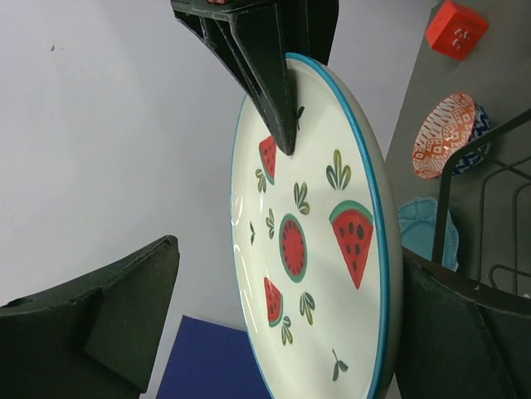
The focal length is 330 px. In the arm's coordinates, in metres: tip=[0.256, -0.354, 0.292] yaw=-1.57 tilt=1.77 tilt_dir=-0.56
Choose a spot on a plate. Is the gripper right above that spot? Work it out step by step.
Plate: pixel (316, 230)
Where the gripper would land: (328, 261)
Gap right in the image ≈ 0.007 m (measured parallel to the ground, though from here the point appears left of the landing spot)
Gap up in the image ≈ 0.016 m
Image right, in the arm's axes = (cos(yaw), sin(yaw)) = (cos(-1.57), sin(-1.57)) = (0.001, -1.000)
Image up, in the arm's axes = (-sin(yaw), cos(yaw)) = (1.000, 0.001)
Move = gap right × image right + gap up × image up = 0.007 × (0.001, -1.000) + 0.016 × (1.000, 0.001) = (0.016, -0.007) m
New position = tip + move = (0.256, -0.354) + (0.016, -0.007) = (0.272, -0.361) m
Distance to move = √(0.016² + (-0.007)²) = 0.017 m
Lined up (within 0.02 m)? 0.017 < 0.02, so yes
